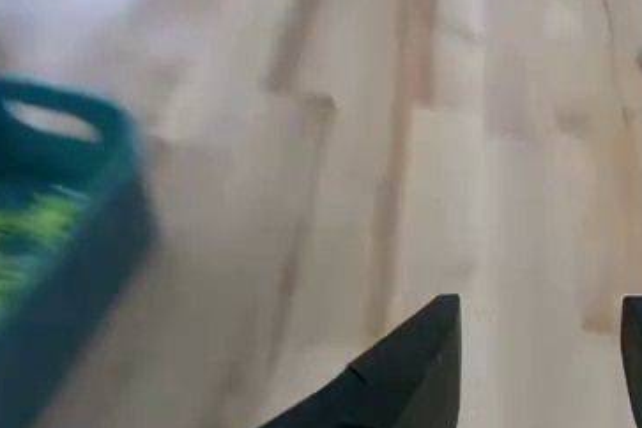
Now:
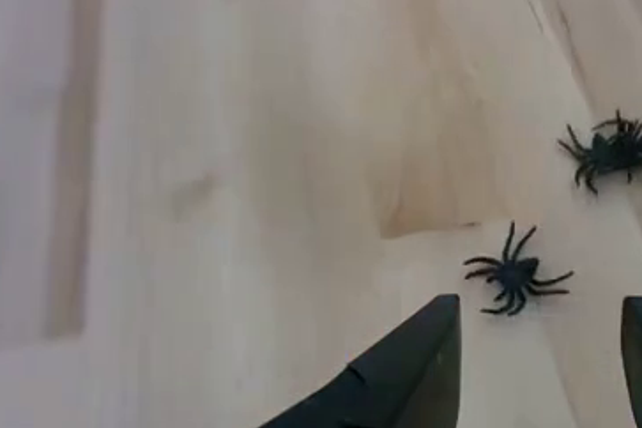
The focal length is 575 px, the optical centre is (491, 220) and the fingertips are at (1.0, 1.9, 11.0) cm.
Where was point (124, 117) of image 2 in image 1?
[419, 208]
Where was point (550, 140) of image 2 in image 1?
out of view
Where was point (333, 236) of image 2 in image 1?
[549, 321]
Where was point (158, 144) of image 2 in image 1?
[440, 230]
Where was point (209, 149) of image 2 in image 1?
[473, 241]
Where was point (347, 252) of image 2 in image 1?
[556, 337]
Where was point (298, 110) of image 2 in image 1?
[532, 226]
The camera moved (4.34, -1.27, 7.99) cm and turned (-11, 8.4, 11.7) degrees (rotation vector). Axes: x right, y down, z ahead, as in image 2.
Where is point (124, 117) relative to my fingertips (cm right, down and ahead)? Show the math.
Same point in image 1: (419, 208)
Lens distortion: small
Without the rotation = (419, 208) rotated by (11, -8.4, -11.7) degrees = (316, 119)
Shift in x = 316 − 124 = 192 px
Pixels from centre = 316 − 491 = -175 px
Depth = (focal length × move right − pixels from centre × move ahead) / shift = (575 × 4.34 − (-175) × 7.99) / 192 = (2495.5 − (-1398.25)) / 192 = 3893.75 / 192 = 20.3 cm
Right of the camera ≈ -13.1 cm
Down from the camera ≈ -3.7 cm
Offset = (right, down, depth) − fingertips = (-13.1, -3.7, 20.3) − (1.0, 1.9, 11.0) = (-14.1, -5.6, 9.3) cm
Between the fingers? no
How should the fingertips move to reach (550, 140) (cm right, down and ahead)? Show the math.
Same point in image 1: out of view, so can't triangulate
Depth ≈ 21.6 cm
Right of the camera = (x − centre x) × depth / focal length = (550 − 491) × 21.6 / 575 = 2.2 cm
Down from the camera = (y − centre y) × depth / focal length = (140 − 220) × 21.6 / 575 = -3.0 cm
Offset = (right, down, depth) − fingertips = (2.2, -3.0, 21.6) − (1.0, 1.9, 11.0) = (1.2, -4.9, 10.6) cm
Between the fingers? no
